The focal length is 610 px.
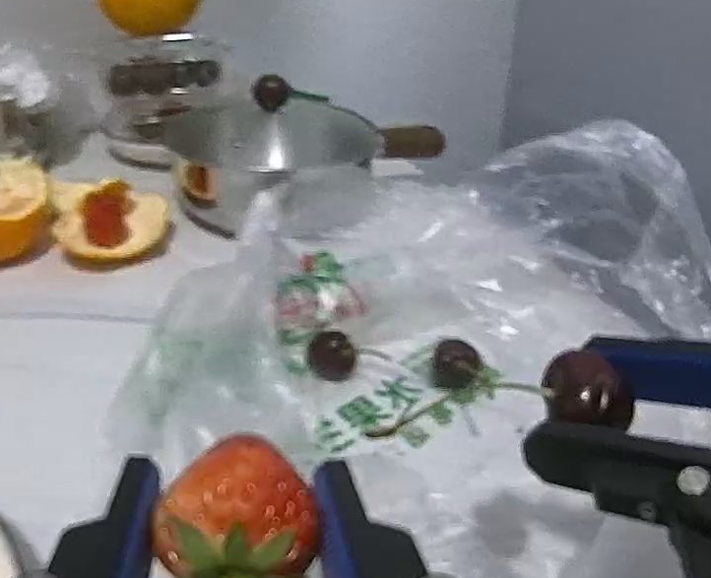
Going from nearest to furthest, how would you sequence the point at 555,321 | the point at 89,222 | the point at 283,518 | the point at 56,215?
the point at 283,518, the point at 555,321, the point at 89,222, the point at 56,215

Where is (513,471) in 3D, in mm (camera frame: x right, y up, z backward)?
(80, -87, -281)

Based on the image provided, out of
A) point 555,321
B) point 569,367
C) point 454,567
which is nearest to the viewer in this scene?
point 569,367

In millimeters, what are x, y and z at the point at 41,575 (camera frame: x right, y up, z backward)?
(-43, -41, -70)

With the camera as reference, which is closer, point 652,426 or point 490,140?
point 652,426

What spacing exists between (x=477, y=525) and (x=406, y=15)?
69.1 centimetres

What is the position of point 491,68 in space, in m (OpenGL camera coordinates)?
(0.220, 0.337, -0.876)

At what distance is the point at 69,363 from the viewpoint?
308 millimetres

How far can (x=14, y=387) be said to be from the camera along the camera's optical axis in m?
0.29

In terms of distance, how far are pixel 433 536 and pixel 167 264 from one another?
26.0 cm

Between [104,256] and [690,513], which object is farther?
[104,256]

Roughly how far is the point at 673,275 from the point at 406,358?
0.17 meters

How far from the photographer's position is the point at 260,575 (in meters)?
0.09

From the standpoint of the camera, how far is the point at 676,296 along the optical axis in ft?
1.05

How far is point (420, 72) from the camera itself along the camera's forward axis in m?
0.81

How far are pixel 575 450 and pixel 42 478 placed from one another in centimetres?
22.8

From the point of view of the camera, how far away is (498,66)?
2.897 feet

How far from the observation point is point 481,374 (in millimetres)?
334

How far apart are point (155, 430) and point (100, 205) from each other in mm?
226

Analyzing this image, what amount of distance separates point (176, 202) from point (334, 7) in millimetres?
380

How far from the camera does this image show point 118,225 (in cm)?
39.7

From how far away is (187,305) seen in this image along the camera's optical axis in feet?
0.84

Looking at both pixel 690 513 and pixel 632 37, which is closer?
pixel 690 513
